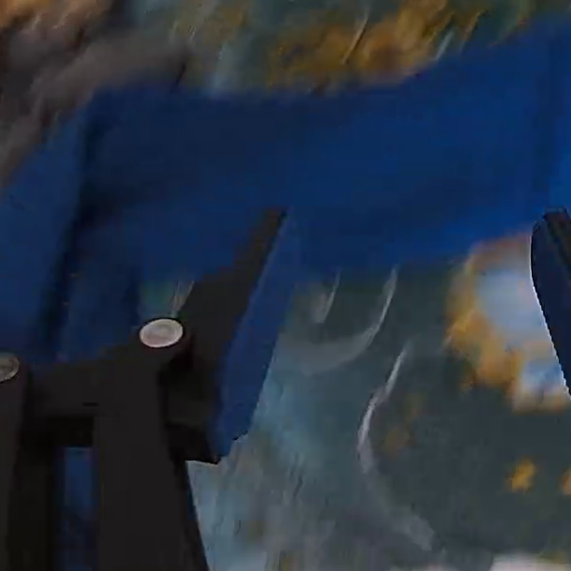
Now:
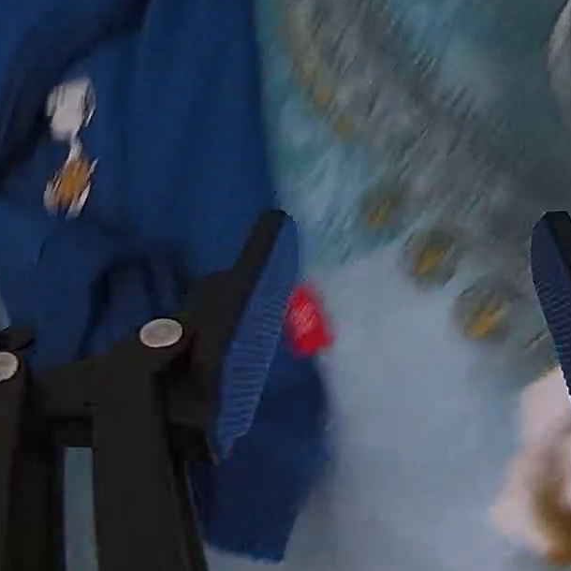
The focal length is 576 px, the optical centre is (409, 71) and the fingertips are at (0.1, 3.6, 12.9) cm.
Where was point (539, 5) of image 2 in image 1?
[349, 406]
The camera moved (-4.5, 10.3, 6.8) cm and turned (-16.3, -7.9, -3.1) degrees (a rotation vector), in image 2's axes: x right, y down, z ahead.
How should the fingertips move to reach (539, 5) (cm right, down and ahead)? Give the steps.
In image 1: (349, 406)
Lens distortion: too large to triangulate
Estimated depth ≈ 19.5 cm
Right of the camera = (x - centre x) * depth / focal length = (539 - 409) * 19.5 / 576 = 4.4 cm
Down from the camera = (y - centre y) * depth / focal length = (5 - 71) * 19.5 / 576 = -2.2 cm
From the fingertips = (right, down, depth) - fingertips = (4.4, -2.2, 19.5) - (0.1, 3.6, 12.9) = (4.3, -5.8, 6.6) cm
Would closing now pinch that exact spot? no
